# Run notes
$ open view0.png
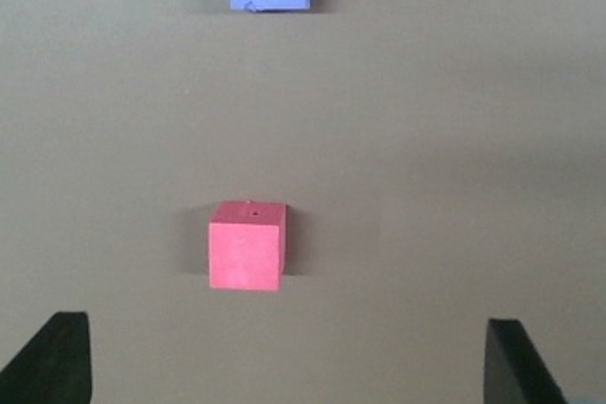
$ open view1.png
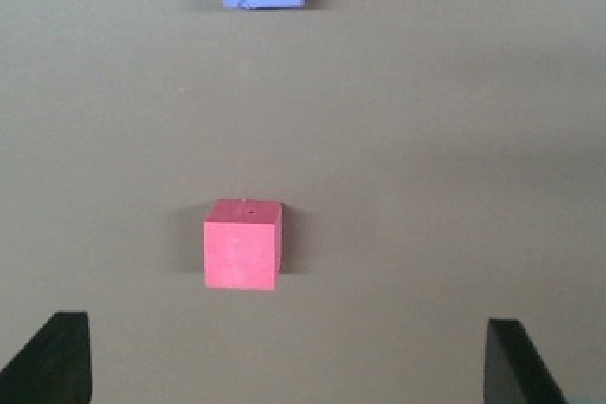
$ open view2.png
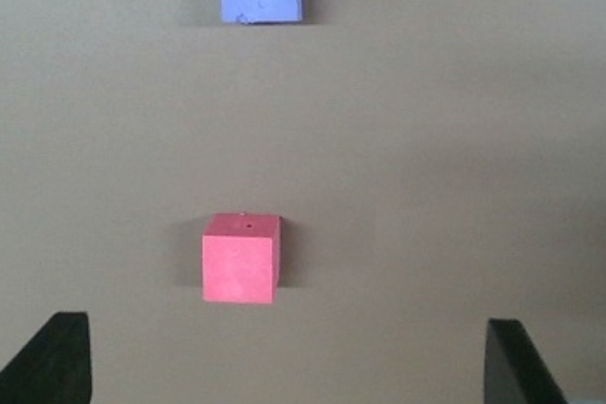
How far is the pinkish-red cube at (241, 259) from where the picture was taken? about 566 millimetres
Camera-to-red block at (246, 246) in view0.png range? about 569 millimetres
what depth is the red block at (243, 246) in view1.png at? about 565 millimetres
